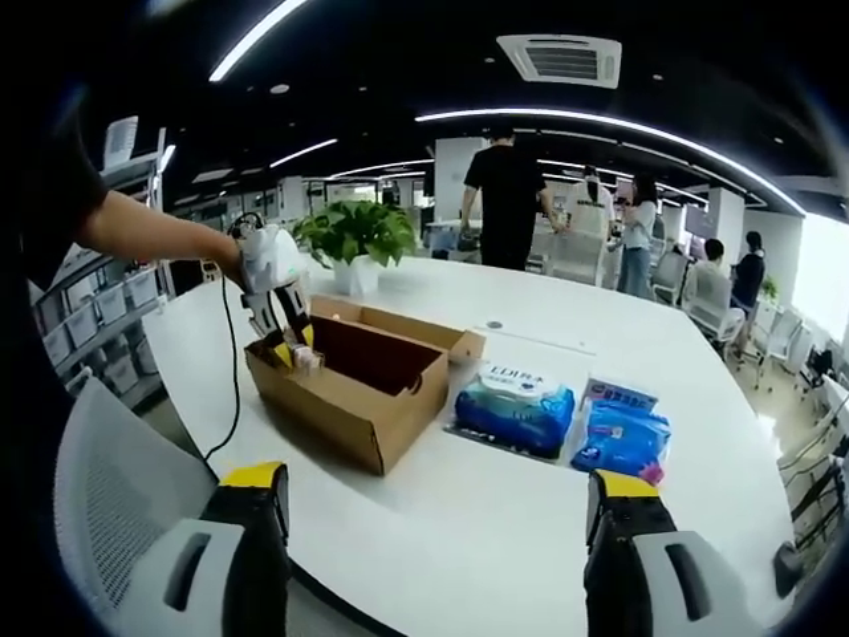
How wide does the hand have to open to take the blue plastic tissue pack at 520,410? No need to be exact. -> 102mm
